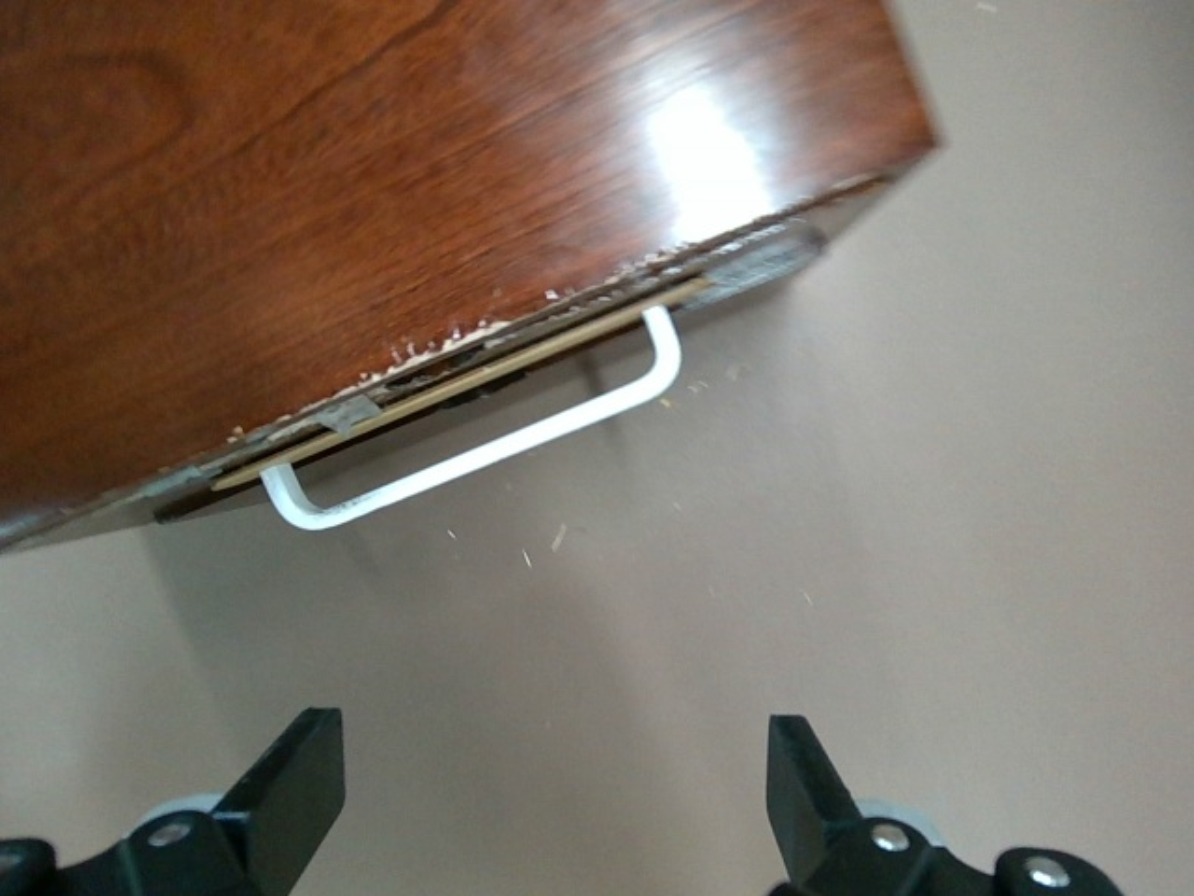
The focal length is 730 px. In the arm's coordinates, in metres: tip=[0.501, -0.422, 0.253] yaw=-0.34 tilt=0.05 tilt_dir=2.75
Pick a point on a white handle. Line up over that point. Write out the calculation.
White handle: at (288, 495)
Where the gripper would land: (610, 522)
Offset right in the image ≈ -0.116 m
Offset up in the image ≈ 0.039 m
Image right, in the arm's axes = (cos(yaw), sin(yaw)) = (cos(-0.34), sin(-0.34)) = (0.943, -0.333)
Image up, in the arm's axes = (-sin(yaw), cos(yaw)) = (0.333, 0.943)
Move = offset right · image right + offset up · image up = -0.116 · (0.943, -0.333) + 0.039 · (0.333, 0.943) = (-0.096, 0.075) m
New position = tip + move = (0.501, -0.422) + (-0.096, 0.075) = (0.405, -0.347) m
Distance to move = √((-0.096)² + 0.075²) = 0.122 m
Lined up before the move (within 0.02 m)? 0.122 ≥ 0.02, so no
